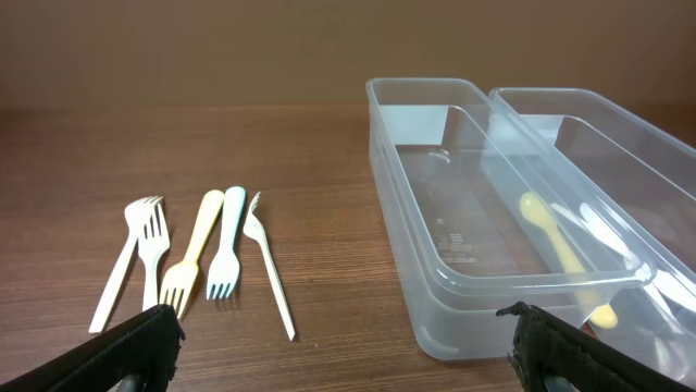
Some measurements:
### Which side of the yellow spoon at (535, 211), right or left in the camera view, faces away from the white plastic fork at (255, 232)?
(A) left
(B) right
B

### Would taping a card over the right half of the image leave the yellow spoon at (535, 211) mostly uncovered?
(A) yes
(B) no
B

